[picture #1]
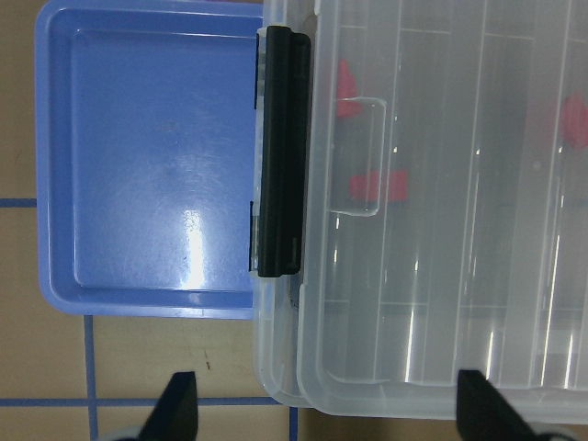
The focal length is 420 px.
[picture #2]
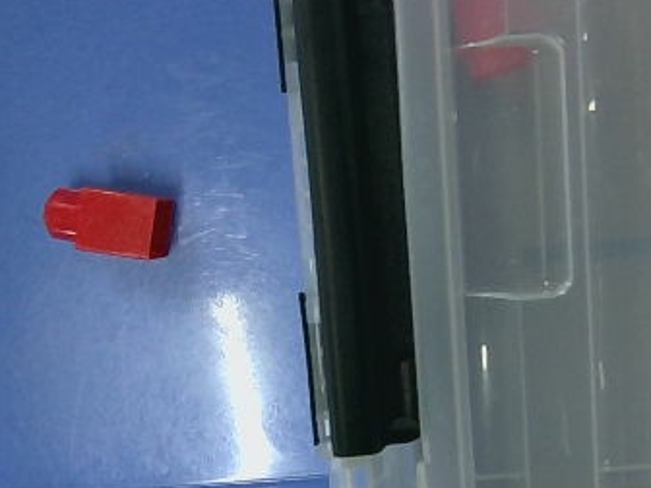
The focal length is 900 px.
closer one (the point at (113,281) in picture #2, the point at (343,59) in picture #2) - the point at (343,59) in picture #2
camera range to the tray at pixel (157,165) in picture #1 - 0.467 m
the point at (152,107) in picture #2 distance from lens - 0.471 m
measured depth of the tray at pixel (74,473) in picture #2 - 0.485 m
